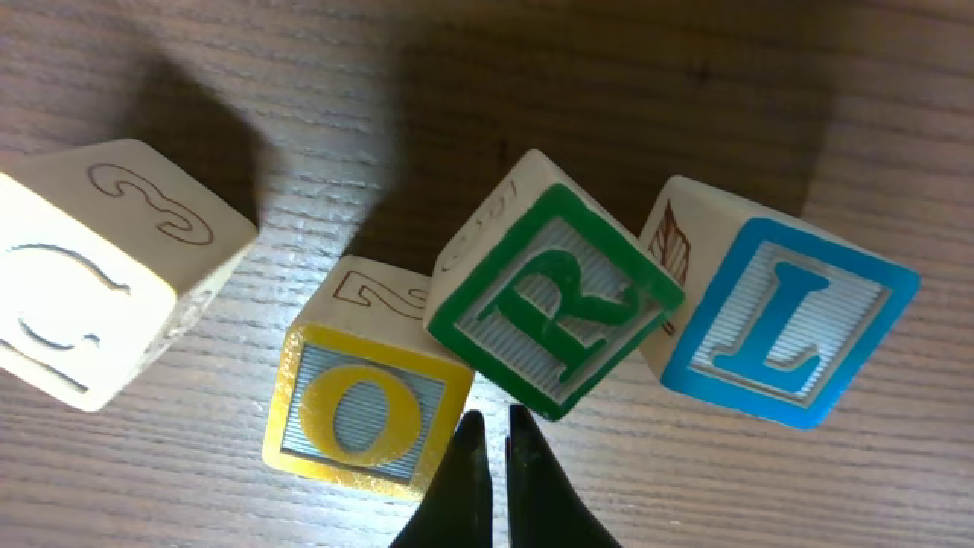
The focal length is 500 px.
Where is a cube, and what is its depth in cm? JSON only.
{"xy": [553, 294], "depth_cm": 7.2}
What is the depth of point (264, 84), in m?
0.089
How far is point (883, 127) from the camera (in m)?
0.094
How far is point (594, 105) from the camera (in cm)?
9.2
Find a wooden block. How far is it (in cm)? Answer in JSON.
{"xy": [373, 385], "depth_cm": 7.8}
